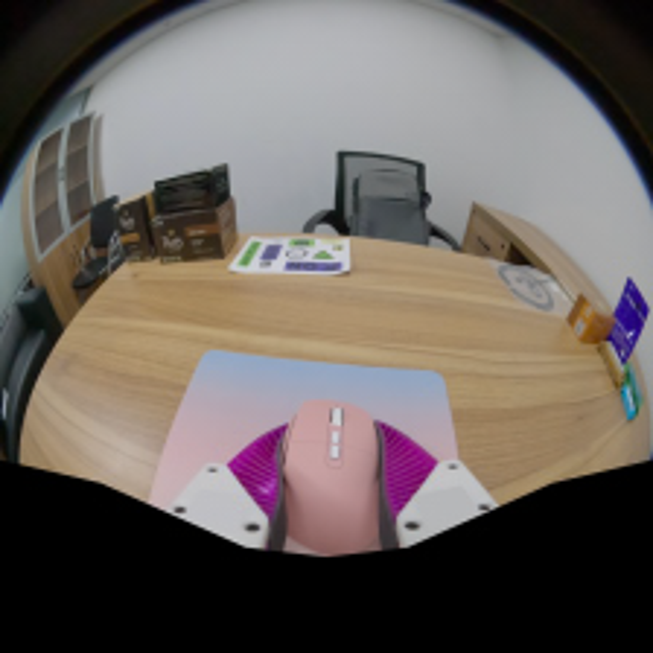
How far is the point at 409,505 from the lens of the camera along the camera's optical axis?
0.066 meters

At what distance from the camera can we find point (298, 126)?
114.4 centimetres

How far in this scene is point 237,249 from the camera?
1.552 ft

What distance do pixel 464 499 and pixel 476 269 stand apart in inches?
19.97

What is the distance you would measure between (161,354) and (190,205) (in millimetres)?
278

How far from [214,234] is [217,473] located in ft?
1.404

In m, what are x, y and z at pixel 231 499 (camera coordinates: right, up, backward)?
(-0.033, -0.060, -0.068)

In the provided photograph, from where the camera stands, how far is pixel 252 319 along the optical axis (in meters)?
0.319

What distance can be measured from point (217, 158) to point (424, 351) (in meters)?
1.697

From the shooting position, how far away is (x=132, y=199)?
1.168ft

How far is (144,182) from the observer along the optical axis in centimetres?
130.9

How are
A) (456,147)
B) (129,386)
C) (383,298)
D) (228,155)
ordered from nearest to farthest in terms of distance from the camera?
(129,386) → (383,298) → (456,147) → (228,155)

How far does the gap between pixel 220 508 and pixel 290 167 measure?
1.632m

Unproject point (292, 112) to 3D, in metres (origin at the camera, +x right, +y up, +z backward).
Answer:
(-0.199, 1.248, -1.077)

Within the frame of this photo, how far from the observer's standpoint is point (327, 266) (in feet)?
1.370

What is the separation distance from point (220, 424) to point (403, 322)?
0.249m

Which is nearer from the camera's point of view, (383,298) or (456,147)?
(383,298)

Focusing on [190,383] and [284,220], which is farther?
[284,220]

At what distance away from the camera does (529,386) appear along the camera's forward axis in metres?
0.241

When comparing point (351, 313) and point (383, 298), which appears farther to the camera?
point (383, 298)

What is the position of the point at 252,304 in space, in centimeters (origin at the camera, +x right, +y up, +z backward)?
(-10.3, 2.9, -34.2)

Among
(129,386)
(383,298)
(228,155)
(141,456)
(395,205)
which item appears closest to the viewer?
(141,456)

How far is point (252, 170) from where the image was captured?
4.376 feet
